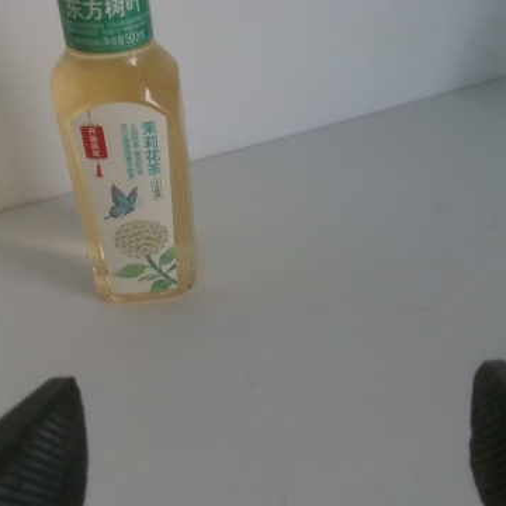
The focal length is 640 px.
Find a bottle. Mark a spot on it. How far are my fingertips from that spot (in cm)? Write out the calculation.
Where the fingertips would meet: pixel (282, 418), depth ≈ 11.9 cm
Bottle: pixel (115, 78), depth ≈ 29.1 cm
Forward = object depth - fingertip depth = 29.1 - 11.9 = 17.2 cm
Right of the fingertips ≈ -7.0 cm
Down from the fingertips ≈ -11.1 cm
Distance = √(forward² + right² + down²) = √(17.2² + (-7.0)² + (-11.1)²) = 21.6 cm
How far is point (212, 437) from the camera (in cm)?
30.4
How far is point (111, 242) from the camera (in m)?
0.34
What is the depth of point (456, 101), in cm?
57.3
